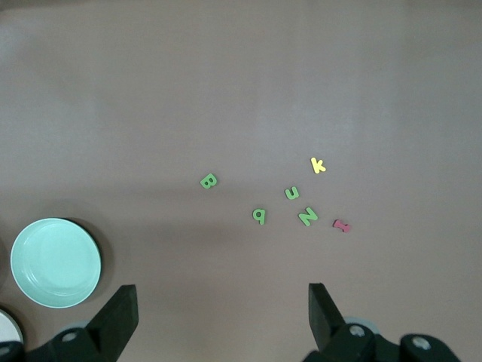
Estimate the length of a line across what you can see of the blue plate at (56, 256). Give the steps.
Physical size: about 19.6 cm
Edges: (55, 219), (55, 307)
Size in pixels = 307 - 219 = 88 px
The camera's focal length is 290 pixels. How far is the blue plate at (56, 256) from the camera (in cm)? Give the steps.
Distance from the camera = focal length * physical size / size in pixels = 290 * 19.6 / 88 = 64.6 cm
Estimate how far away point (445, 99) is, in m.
0.576
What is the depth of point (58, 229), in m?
0.635
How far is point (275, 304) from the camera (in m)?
0.631
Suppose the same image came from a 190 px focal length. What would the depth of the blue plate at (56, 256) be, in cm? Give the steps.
Distance from the camera = focal length * physical size / size in pixels = 190 * 19.6 / 88 = 42.3 cm
